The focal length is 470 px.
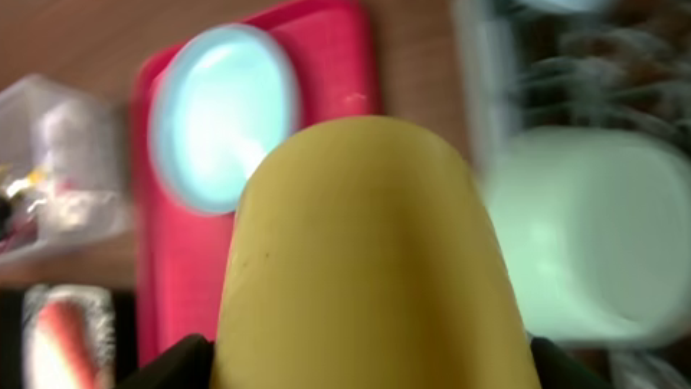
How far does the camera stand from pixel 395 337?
0.245 feet

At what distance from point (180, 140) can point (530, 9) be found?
37.1cm

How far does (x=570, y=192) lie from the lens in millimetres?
199

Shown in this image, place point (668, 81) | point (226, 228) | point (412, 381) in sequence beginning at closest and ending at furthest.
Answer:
point (412, 381) → point (668, 81) → point (226, 228)

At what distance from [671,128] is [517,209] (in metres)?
0.142

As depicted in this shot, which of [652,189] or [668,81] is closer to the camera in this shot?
[652,189]

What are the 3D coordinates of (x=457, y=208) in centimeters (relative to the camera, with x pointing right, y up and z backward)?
(2.4, -0.3, -9.7)

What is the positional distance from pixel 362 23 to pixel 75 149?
1.125 ft

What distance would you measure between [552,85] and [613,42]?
0.046 m

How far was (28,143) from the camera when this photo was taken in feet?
2.166

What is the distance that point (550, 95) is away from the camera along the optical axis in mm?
310

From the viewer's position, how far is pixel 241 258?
9.7 centimetres

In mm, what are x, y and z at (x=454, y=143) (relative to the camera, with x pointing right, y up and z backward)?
(85, 40, -361)

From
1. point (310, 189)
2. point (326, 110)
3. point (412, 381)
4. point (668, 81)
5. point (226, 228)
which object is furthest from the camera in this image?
point (226, 228)

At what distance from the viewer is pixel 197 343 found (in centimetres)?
9.0

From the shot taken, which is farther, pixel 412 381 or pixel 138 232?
pixel 138 232

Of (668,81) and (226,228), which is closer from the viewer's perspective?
(668,81)

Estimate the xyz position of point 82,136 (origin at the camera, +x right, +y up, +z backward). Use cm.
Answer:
(-29.1, 6.5, -52.8)

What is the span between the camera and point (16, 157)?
70.1 centimetres

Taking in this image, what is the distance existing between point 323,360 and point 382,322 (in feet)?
0.037

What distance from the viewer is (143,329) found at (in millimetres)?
535

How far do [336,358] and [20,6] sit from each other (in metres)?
0.816

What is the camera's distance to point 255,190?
0.352ft
